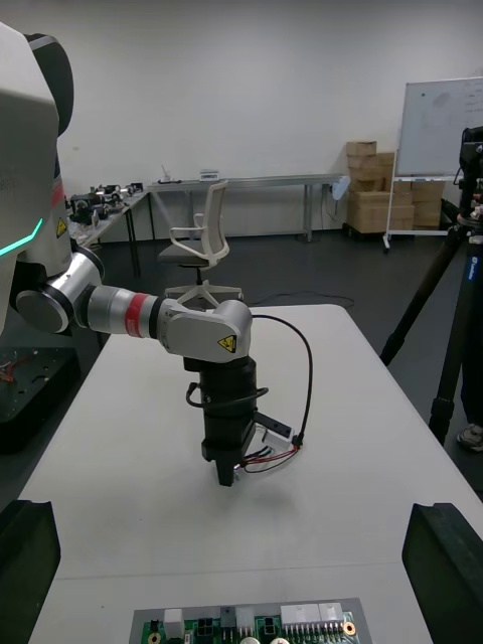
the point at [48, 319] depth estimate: 20.0 in
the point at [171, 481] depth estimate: 26.0 in
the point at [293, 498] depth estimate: 24.3 in
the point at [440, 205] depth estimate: 188.3 in
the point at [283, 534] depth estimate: 22.1 in
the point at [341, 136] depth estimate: 193.1 in
